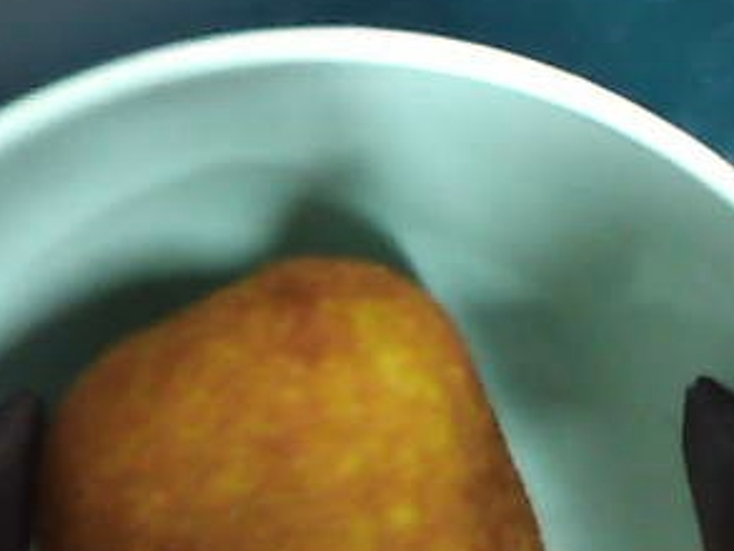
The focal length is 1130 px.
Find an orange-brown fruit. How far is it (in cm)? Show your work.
Pixel: (301, 507)
Edge pixels: (41, 500), (527, 500)
Apparent span = 527 - 41 = 486 px
Physical span ≈ 4.9 cm
Distance = focal length × physical span / apparent span = 1130 × 4.9 / 486 = 11.4 cm
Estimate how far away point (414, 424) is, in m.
0.111
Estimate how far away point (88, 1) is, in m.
0.165
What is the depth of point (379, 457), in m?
0.108
